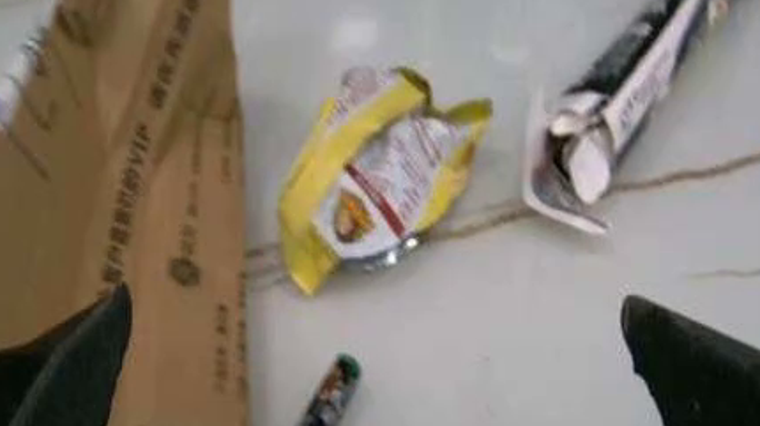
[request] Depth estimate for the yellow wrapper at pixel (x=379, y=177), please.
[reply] I'd say 22.8 centimetres.
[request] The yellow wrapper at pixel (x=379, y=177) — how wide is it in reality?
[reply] Maybe 6.1 centimetres.
